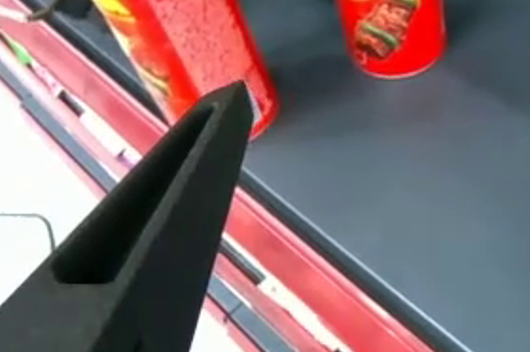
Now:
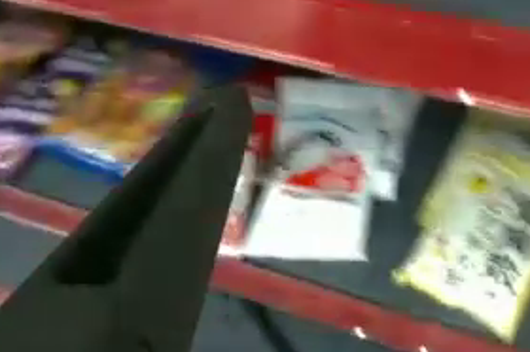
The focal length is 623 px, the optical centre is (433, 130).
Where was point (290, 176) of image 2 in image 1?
hidden
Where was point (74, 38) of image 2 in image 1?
hidden
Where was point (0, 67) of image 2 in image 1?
hidden
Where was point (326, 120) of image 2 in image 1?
hidden
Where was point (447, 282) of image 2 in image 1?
out of view
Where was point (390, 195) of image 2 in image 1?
hidden
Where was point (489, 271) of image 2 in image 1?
out of view
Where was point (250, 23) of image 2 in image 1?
[367, 341]
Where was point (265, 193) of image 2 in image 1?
hidden
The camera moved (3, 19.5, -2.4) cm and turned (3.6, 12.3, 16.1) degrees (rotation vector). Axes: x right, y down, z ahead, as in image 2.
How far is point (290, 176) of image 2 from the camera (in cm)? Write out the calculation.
In image 1: hidden, so can't triangulate
Depth ≈ 68.5 cm
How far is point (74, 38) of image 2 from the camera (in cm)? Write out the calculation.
In image 1: hidden, so can't triangulate
Depth ≈ 87.2 cm
